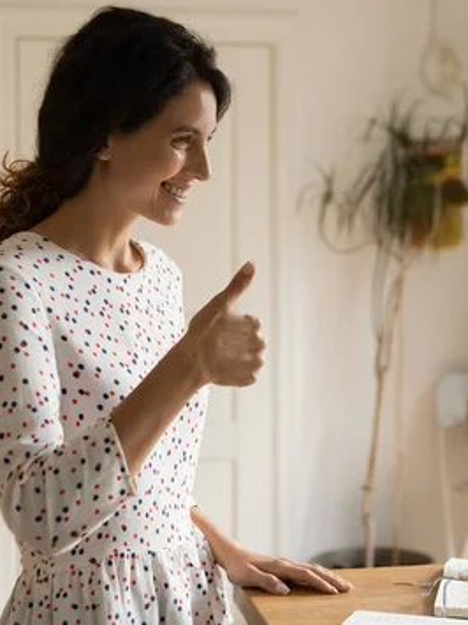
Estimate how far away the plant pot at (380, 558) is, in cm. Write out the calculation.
Endpoints: (311, 560), (429, 554)
Physical size ≈ 36.7 cm
Apparent size = √((429 − 311)² + (560 − 554)²) = 118 px
Focal length ≈ 1250 px
Distance from the camera = focal length × physical size ÷ apparent size = 1250 × 36.7 ÷ 118 = 388.8 cm
